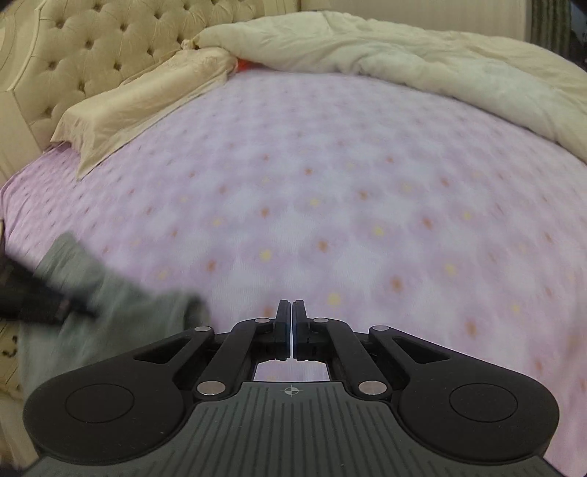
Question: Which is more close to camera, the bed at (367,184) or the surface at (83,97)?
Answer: bed at (367,184)

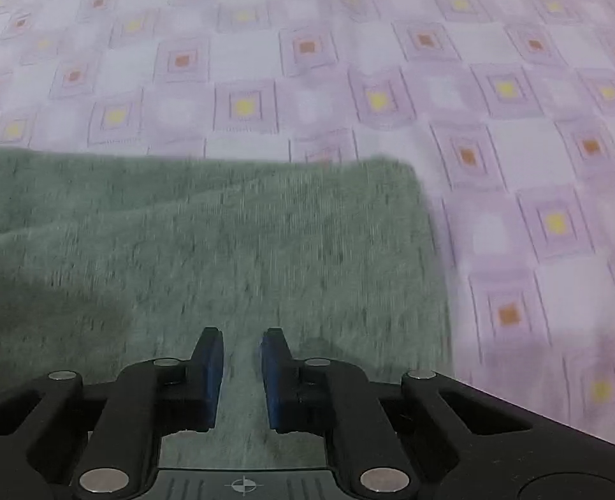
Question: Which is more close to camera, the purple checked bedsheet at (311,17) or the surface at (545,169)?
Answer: surface at (545,169)

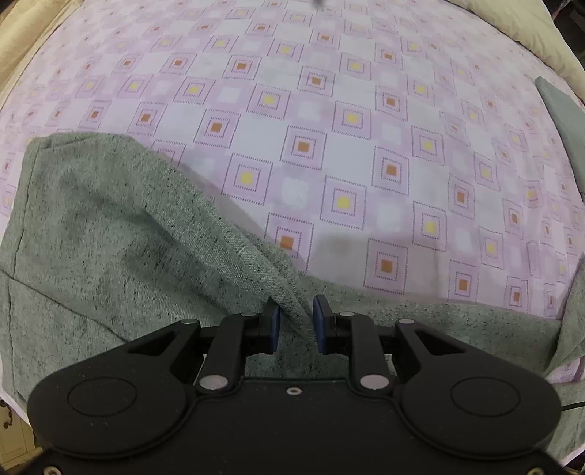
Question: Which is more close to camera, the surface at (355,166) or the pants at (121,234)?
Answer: pants at (121,234)

